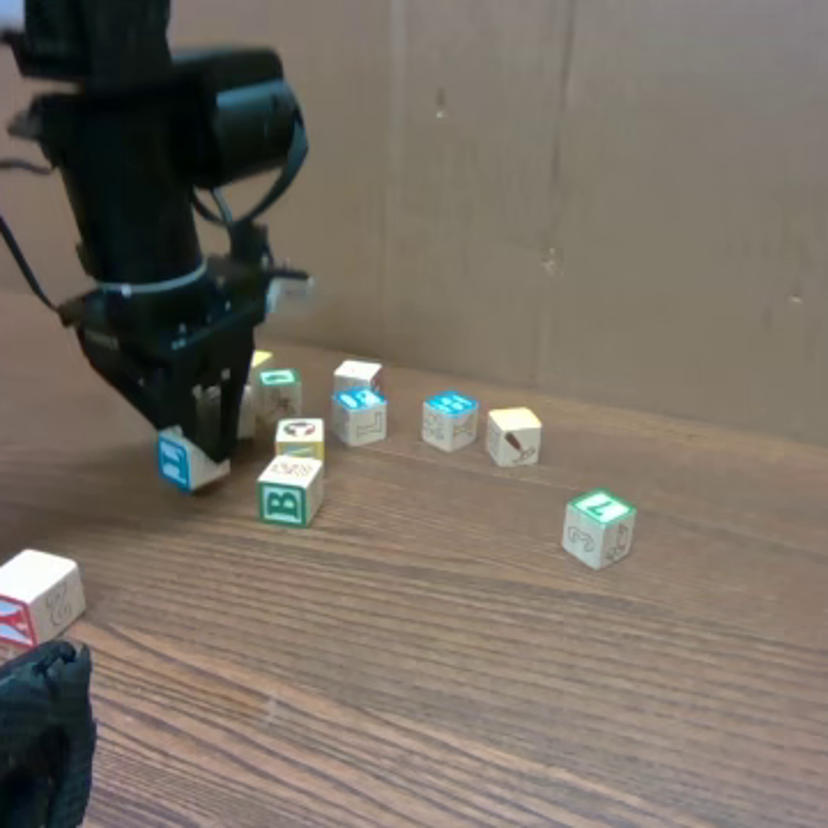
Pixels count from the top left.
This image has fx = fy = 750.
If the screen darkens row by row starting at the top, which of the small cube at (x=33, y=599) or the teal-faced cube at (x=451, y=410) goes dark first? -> the teal-faced cube
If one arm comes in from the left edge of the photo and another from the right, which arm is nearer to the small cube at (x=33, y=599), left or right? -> left
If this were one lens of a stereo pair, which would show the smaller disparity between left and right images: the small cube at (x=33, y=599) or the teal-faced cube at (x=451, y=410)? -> the teal-faced cube
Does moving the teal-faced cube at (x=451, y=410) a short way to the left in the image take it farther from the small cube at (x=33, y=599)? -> no
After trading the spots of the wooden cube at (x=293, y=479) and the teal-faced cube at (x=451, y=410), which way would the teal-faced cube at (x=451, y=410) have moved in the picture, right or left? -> left
